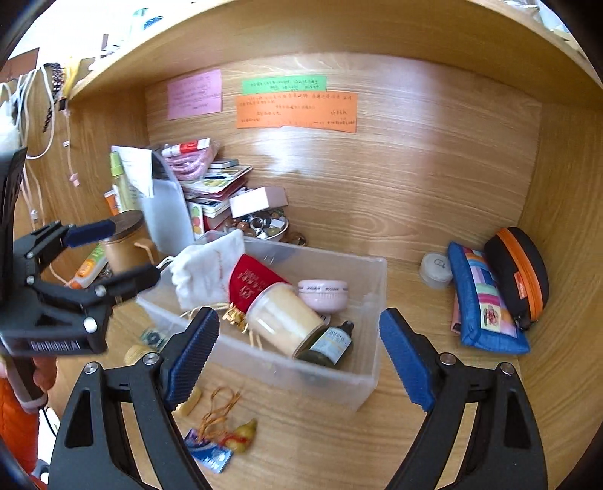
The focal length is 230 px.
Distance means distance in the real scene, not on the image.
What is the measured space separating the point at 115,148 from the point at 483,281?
0.642 metres

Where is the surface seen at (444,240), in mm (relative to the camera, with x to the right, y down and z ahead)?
(257, -17, 348)

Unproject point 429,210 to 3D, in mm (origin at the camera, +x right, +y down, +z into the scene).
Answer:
(216, -66, 336)

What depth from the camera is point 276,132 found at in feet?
1.169

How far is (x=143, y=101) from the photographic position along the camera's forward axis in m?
0.369

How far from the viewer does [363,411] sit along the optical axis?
0.619 feet

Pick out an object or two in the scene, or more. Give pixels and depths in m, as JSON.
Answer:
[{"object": "desk", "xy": [412, 431], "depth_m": 0.160}, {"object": "gourd charm", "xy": [241, 433], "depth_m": 0.158}]

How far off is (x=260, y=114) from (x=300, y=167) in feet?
0.383

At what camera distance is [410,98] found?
0.836ft

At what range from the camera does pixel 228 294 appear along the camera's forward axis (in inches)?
11.34

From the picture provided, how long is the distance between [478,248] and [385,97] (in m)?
0.300

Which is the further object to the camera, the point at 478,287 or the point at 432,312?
the point at 432,312

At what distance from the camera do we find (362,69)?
0.252m

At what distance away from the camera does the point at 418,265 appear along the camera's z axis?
1.258 ft

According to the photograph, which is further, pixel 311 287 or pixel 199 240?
pixel 199 240

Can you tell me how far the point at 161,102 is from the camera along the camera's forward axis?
1.223 feet

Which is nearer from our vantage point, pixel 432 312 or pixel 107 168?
pixel 432 312

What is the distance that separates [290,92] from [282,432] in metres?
0.444
